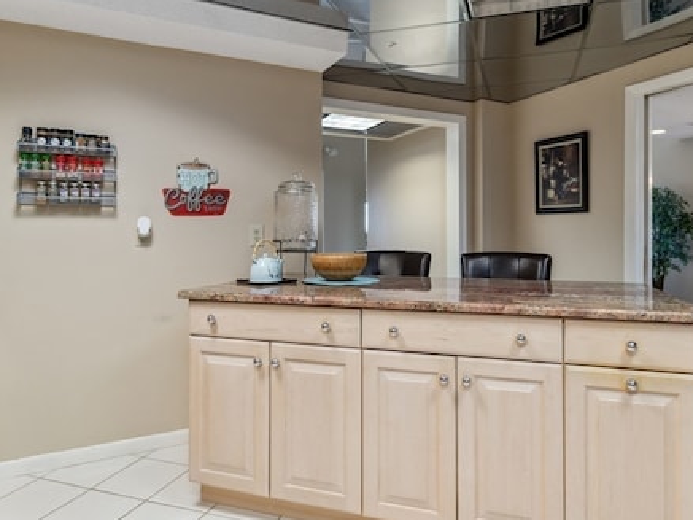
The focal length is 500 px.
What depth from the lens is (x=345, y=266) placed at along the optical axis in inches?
87.8

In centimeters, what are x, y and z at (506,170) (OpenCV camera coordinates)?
(138, -77, 419)

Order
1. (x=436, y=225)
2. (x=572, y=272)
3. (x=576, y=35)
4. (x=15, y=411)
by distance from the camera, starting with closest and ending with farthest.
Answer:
(x=15, y=411)
(x=576, y=35)
(x=572, y=272)
(x=436, y=225)

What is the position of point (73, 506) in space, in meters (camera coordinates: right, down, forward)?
(-1.15, 1.04, 2.23)

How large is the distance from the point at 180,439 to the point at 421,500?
63.6 inches

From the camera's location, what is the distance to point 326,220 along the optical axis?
5385mm

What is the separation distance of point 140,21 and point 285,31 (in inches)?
27.5

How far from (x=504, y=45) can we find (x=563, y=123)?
2.68ft

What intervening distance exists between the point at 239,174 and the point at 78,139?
0.80 m

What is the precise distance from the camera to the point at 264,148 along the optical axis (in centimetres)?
298

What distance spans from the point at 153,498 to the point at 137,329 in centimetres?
86

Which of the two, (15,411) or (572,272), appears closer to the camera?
(15,411)

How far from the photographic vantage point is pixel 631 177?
3249mm

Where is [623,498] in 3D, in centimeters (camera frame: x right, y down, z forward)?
(85, 73, 149)

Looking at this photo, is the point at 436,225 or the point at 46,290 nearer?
the point at 46,290

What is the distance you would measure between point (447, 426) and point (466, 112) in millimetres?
3122

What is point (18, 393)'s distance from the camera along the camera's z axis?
8.34 feet

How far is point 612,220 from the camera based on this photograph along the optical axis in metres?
3.42

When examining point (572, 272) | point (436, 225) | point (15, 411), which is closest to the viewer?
point (15, 411)

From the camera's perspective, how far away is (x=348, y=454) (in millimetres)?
1849

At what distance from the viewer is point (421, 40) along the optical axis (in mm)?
3151

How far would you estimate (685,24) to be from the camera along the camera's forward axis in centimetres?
279

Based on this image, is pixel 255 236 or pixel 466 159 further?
pixel 466 159
